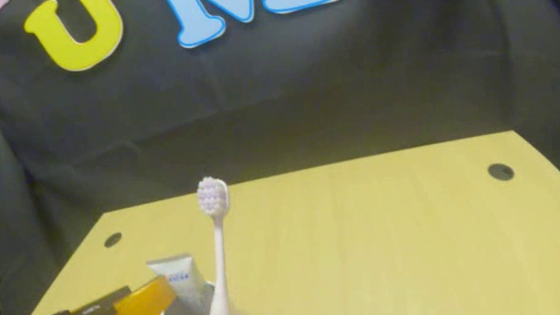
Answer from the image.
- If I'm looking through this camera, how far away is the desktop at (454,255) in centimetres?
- about 34.0 centimeters
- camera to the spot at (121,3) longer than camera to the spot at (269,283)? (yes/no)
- yes
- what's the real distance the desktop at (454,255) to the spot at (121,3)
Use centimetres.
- about 86.8 centimeters
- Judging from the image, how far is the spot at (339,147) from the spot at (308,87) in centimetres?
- about 16.2 centimeters
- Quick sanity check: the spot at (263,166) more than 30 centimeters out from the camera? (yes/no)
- yes
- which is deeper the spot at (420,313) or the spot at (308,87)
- the spot at (308,87)
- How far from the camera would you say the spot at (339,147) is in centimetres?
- about 63.5 centimeters
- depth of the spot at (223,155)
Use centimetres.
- about 70.7 centimeters
